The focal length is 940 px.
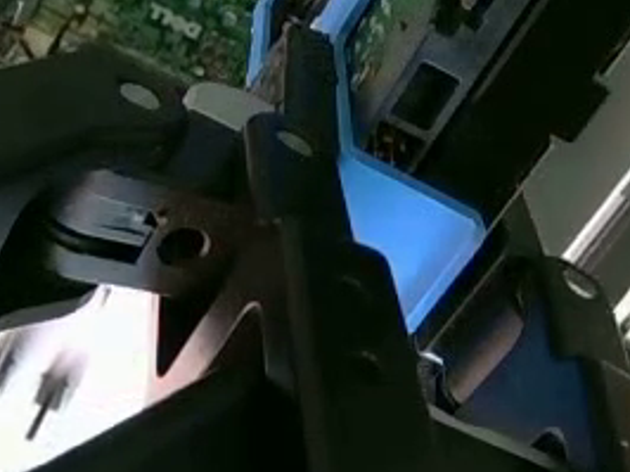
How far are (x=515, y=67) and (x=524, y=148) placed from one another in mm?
12

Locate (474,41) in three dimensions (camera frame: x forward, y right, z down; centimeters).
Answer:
(12.7, 2.2, -2.7)

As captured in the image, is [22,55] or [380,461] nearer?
[380,461]

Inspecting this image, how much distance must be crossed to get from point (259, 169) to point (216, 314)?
0.02 m

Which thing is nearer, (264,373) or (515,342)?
(264,373)

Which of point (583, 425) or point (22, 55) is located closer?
point (583, 425)

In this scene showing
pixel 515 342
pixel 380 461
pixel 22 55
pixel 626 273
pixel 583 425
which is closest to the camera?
pixel 380 461

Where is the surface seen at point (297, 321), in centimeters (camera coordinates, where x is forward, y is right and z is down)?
(8.3, -0.2, 0.7)

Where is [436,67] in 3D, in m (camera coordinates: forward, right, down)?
(0.130, 0.017, -0.023)

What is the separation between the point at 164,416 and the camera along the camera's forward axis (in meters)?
0.08

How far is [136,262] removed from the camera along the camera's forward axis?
0.348 ft

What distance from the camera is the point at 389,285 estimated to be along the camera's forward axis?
94 mm

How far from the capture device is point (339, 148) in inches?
4.81

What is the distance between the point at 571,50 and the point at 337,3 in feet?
0.15

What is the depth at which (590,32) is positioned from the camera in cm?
12.5

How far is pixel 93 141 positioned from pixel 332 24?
69 mm

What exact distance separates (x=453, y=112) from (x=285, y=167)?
0.114 ft

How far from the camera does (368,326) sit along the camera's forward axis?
87mm

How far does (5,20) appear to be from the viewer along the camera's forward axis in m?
0.43

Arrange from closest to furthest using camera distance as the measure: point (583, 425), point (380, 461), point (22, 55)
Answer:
point (380, 461) → point (583, 425) → point (22, 55)

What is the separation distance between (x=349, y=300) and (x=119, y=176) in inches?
1.15

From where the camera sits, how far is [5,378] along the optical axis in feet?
1.89

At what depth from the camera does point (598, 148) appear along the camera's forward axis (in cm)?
37.7
